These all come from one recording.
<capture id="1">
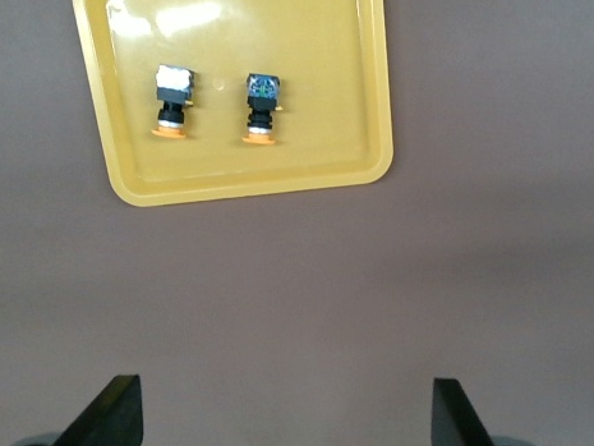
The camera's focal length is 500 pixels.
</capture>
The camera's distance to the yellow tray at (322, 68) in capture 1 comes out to 23 inches.
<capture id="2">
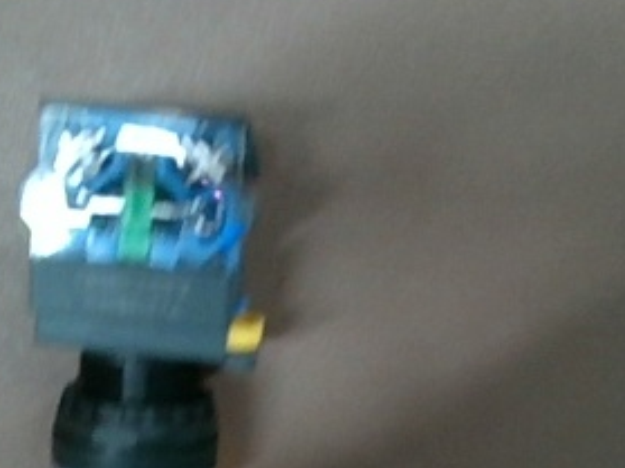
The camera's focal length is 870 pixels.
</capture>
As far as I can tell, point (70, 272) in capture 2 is 6 inches from the camera.
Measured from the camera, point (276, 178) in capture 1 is 24 inches away.
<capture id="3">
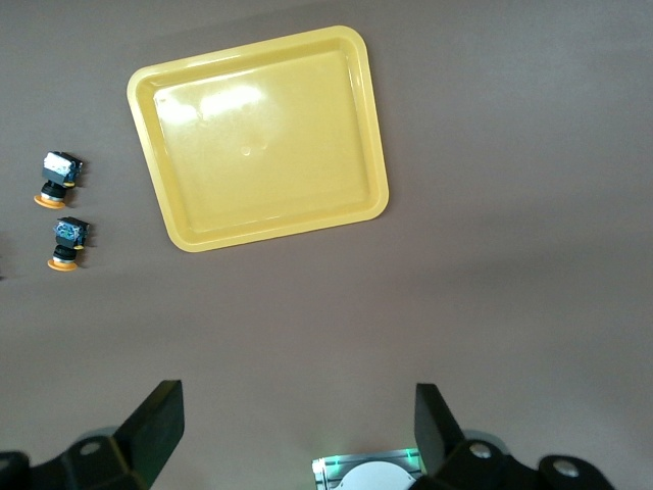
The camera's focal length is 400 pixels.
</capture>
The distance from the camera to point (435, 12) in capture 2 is 6 inches.
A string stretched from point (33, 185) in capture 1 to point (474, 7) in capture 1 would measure 22 inches.
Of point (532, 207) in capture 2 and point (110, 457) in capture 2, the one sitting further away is point (532, 207) in capture 2.
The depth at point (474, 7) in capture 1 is 22 inches.
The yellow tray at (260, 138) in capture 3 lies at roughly 23 inches from the camera.
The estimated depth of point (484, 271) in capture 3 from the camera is 25 inches.
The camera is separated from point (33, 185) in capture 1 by 25 inches.
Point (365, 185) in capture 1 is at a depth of 24 inches.
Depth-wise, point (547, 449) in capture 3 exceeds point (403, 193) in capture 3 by 4 inches.
